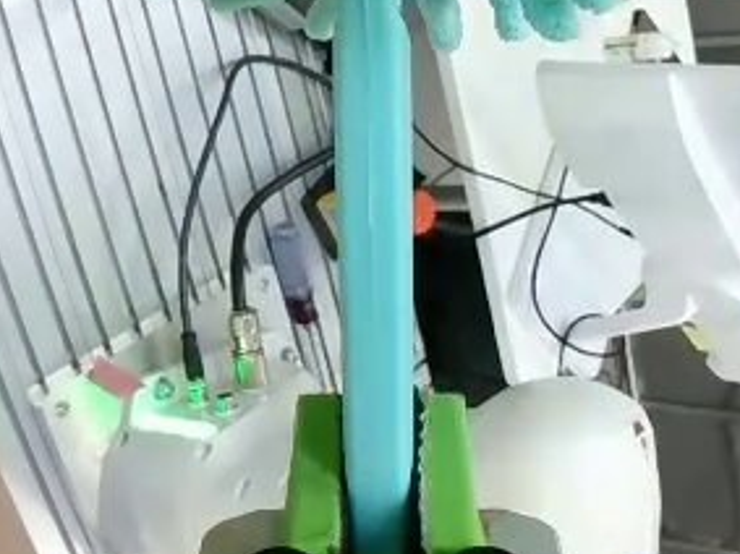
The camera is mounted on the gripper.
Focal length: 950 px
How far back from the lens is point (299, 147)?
~81.7 cm
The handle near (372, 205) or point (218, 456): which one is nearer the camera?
the handle near (372, 205)
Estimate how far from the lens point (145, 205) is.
~69.9 cm
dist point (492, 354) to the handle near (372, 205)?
~80.9 cm
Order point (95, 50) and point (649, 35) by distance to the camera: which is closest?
point (95, 50)
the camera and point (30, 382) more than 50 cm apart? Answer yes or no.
yes
